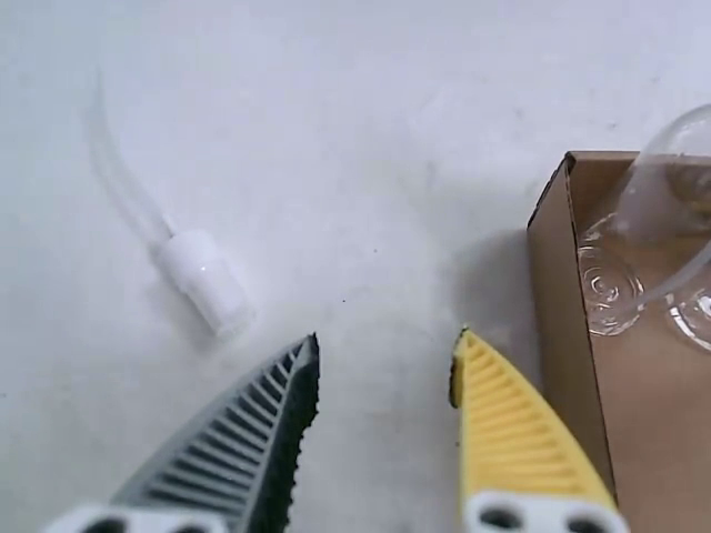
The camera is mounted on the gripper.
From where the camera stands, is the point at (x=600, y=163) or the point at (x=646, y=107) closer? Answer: point at (x=600, y=163)
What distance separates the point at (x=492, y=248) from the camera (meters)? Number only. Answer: 0.212
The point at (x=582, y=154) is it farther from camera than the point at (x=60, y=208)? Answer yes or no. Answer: No
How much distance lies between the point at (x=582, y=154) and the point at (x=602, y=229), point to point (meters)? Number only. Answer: 0.050
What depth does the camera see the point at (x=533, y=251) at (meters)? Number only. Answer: 0.206
